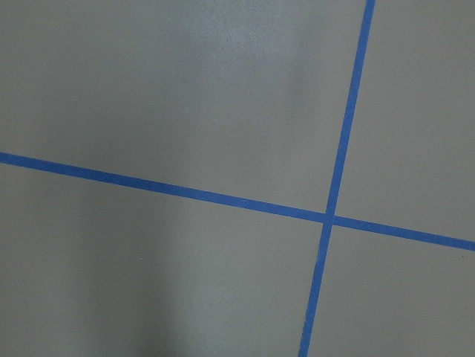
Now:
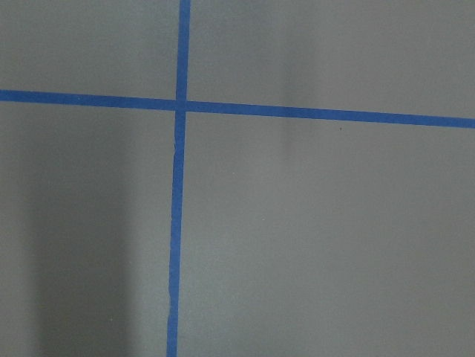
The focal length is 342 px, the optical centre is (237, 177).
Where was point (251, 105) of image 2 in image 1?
[389, 226]
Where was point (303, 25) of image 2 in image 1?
[442, 161]
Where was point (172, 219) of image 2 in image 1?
[304, 320]
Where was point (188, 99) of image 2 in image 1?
[335, 214]
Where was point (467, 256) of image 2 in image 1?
out of view
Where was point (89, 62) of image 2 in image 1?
[257, 172]
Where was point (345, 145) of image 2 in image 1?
[464, 272]
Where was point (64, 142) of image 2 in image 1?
[223, 239]
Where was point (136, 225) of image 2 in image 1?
[272, 322]
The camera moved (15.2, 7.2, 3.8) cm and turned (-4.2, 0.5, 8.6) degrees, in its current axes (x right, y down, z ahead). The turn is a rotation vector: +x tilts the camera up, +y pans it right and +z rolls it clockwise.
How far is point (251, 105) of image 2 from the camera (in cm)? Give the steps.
In image 1: (389, 226)
Lens distortion: small
Without the rotation = (389, 226) rotated by (4.2, -0.5, -8.6) degrees = (388, 178)
Parallax in x = 388 - 251 = 137 px
Pixels from centre = 388 - 237 = 151 px
Depth = (focal length * move right - pixels from centre * move ahead) / parallax = (342 * 15.2 - 151 * 3.8) / 137 = (5198.4 - 573.8) / 137 = 4624.6 / 137 = 33.8 cm
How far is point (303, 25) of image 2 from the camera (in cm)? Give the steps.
In image 1: (442, 161)
Lens distortion: small
Without the rotation = (442, 161) rotated by (4.2, -0.5, -8.6) degrees = (433, 105)
Parallax in x = 433 - 303 = 130 px
Pixels from centre = 433 - 237 = 196 px
Depth = (focal length * move right - pixels from centre * move ahead) / parallax = (342 * 15.2 - 196 * 3.8) / 130 = (5198.4 - 744.8) / 130 = 4453.6 / 130 = 34.3 cm
